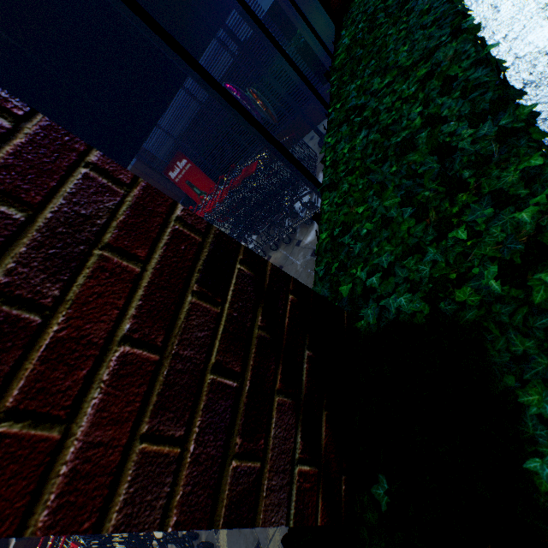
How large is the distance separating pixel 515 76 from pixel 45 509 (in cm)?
386

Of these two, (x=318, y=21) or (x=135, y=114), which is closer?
(x=135, y=114)

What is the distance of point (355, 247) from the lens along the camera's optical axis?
134 cm

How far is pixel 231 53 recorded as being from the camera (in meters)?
4.30

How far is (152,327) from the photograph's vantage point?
0.62m

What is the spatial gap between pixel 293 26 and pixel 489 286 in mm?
13600

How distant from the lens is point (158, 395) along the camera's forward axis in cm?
59

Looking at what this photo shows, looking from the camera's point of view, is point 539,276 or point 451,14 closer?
point 539,276

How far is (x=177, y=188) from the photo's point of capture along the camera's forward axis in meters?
7.01

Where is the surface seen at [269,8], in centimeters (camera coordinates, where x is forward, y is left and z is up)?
(1017, 17, 984)

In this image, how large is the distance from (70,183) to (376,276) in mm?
1080

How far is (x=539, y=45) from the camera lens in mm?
2408

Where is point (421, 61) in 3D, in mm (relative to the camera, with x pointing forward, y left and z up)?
(1692, -912, 1314)

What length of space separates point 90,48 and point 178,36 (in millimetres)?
738

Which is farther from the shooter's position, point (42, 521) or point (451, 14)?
point (451, 14)

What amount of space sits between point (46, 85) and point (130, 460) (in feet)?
4.95

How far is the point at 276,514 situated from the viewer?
0.69 meters

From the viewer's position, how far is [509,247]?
865 mm

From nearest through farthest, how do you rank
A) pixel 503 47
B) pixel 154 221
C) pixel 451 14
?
pixel 154 221 < pixel 451 14 < pixel 503 47

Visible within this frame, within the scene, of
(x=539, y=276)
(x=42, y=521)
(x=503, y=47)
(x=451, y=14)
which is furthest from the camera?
(x=503, y=47)

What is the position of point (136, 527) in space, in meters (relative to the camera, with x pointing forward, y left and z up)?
(0.50, 0.25, -0.46)

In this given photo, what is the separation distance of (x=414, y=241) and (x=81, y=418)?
3.92 ft

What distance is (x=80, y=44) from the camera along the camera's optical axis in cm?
135
